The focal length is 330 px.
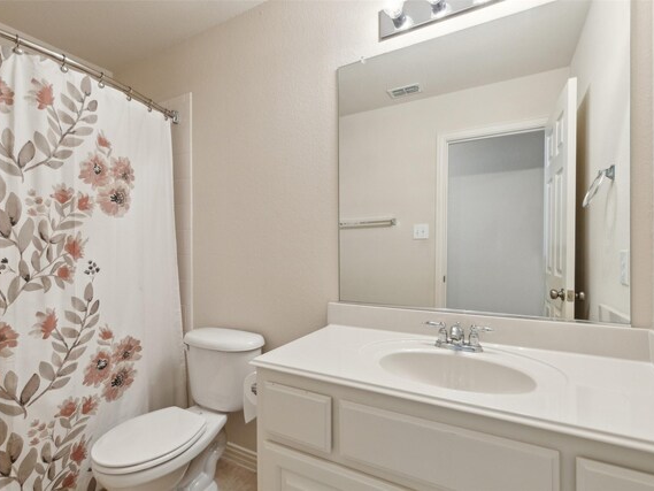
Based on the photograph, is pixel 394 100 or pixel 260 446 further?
pixel 394 100

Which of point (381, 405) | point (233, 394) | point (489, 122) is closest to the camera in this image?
point (381, 405)

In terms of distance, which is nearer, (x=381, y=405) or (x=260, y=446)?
(x=381, y=405)

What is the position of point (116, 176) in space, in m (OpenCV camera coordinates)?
(-1.00, -0.33, 1.54)

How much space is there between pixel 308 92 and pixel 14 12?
63.1 inches

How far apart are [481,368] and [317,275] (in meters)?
0.74

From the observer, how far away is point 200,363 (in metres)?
1.58

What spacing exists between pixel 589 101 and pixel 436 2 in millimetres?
642

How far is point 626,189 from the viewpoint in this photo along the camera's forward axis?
99 cm

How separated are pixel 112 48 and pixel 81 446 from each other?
2.16 metres

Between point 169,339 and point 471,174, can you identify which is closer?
point 471,174

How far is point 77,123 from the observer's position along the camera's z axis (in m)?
1.38

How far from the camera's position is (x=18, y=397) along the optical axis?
1174mm

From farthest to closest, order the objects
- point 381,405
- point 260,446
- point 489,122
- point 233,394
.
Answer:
point 233,394 → point 489,122 → point 260,446 → point 381,405

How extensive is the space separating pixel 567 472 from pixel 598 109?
103 cm

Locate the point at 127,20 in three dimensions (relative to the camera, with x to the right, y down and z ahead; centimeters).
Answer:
(-107, -120, 172)

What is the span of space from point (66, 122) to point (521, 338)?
1.93 m

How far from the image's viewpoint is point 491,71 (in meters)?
1.19

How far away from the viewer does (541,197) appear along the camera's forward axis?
1.13 meters

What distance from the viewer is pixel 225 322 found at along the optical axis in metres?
1.76

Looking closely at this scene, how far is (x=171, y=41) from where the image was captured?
1.92 meters

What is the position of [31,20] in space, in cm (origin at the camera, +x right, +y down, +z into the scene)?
(-157, -120, 171)

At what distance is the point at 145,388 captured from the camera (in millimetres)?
1643
